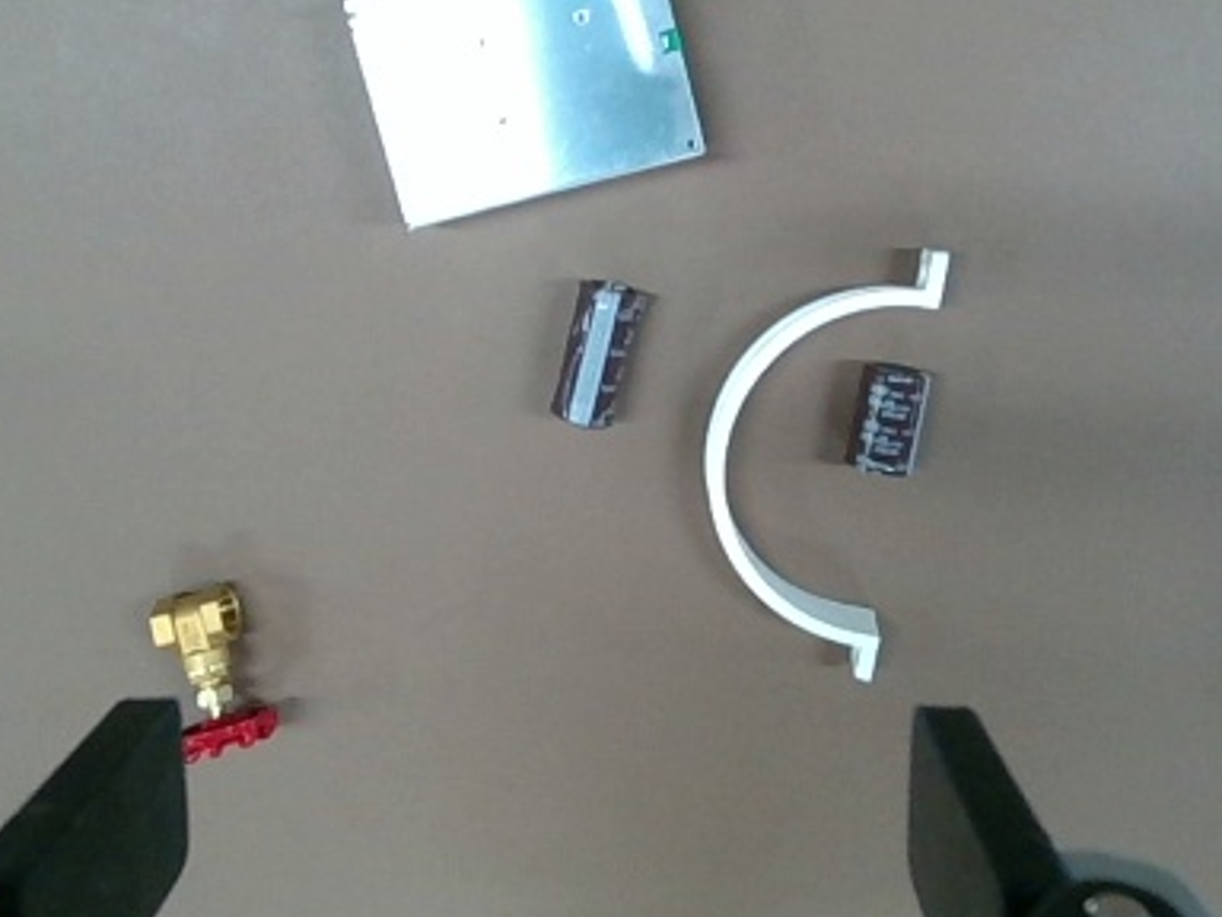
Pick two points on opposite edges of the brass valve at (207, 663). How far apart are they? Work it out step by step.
Actual size ≈ 5.9 cm
Edge pixels: (189, 590), (220, 714)
Size in the image = √((220 - 189)² + (714 - 590)²) = 128 px
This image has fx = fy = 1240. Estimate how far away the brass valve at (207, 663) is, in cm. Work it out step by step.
Distance = focal length · actual size / size in the image = 1240 · 5.9 / 128 = 57.2 cm
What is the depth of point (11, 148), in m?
0.556
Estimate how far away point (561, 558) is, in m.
0.584
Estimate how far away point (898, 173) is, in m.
0.555
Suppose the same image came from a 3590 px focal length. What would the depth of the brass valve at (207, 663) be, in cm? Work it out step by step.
Distance = focal length · actual size / size in the image = 3590 · 5.9 / 128 = 165.5 cm
